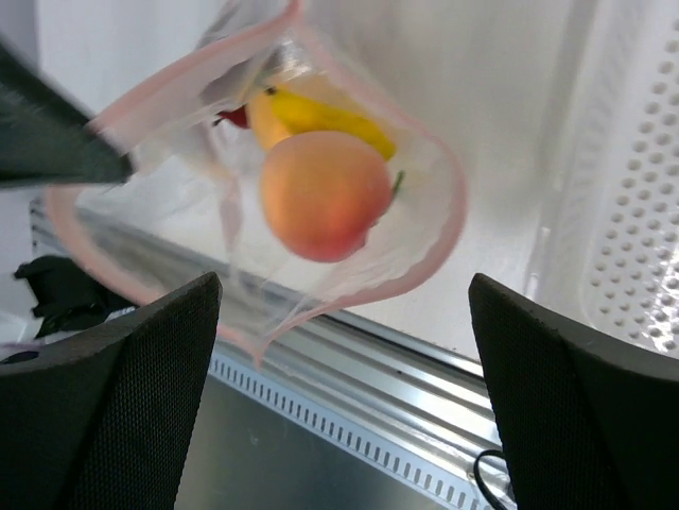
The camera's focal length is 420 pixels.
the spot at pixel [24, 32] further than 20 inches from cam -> Yes.
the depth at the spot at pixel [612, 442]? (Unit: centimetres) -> 7.1 centimetres.
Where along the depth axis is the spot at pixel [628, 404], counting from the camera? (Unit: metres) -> 0.067 metres.
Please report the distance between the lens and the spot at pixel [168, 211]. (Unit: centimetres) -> 53.1 centimetres.
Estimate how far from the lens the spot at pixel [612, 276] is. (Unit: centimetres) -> 29.4 centimetres.
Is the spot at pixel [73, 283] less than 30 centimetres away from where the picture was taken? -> No.
